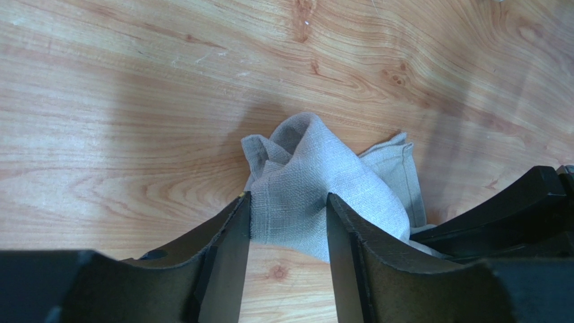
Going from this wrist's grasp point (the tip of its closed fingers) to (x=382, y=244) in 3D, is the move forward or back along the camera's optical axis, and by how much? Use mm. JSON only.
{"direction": "back", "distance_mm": 65}

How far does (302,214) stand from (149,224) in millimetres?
84

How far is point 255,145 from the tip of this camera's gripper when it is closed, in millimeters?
39

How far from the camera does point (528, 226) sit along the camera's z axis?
180 millimetres

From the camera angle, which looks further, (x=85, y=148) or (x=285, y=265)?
(x=285, y=265)

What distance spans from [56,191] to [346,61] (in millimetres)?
178

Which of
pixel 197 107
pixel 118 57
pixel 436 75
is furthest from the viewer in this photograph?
pixel 436 75

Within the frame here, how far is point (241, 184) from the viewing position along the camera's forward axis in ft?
0.586

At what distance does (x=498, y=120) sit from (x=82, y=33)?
351mm

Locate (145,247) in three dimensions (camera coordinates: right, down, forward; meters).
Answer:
(-0.080, 0.046, 0.160)

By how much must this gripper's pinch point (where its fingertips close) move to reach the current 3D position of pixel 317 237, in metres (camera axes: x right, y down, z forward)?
(0.014, 0.020, 0.003)

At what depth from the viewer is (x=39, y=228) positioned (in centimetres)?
13.5

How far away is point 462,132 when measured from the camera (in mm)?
272

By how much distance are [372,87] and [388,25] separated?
4.4 centimetres

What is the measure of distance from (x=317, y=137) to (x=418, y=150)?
0.441 ft

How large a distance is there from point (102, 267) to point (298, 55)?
6.50 inches

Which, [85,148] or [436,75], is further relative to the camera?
[436,75]

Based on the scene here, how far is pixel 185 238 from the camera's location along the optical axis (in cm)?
8.9

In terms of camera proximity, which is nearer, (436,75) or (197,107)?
(197,107)

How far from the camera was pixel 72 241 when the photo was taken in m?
0.142

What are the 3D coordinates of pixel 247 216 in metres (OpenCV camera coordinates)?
(-0.019, 0.022, 0.126)

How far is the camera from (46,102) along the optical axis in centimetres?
12.6

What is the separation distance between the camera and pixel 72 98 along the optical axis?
13.0cm

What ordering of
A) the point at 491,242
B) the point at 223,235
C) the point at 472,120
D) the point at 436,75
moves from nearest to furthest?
the point at 223,235 → the point at 491,242 → the point at 436,75 → the point at 472,120

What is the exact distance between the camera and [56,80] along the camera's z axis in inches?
4.96

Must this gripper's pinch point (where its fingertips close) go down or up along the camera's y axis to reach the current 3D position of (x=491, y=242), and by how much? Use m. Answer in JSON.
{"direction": "down", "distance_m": 0.035}

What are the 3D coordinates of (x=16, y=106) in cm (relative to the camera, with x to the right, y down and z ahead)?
(-11.6, -2.5, 12.2)
